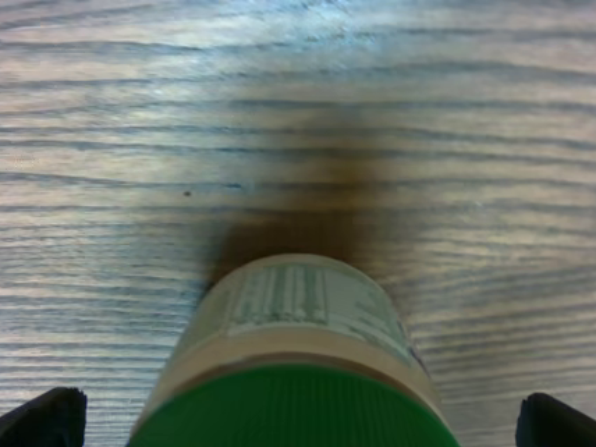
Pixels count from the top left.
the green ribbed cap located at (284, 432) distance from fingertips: 1.4 in
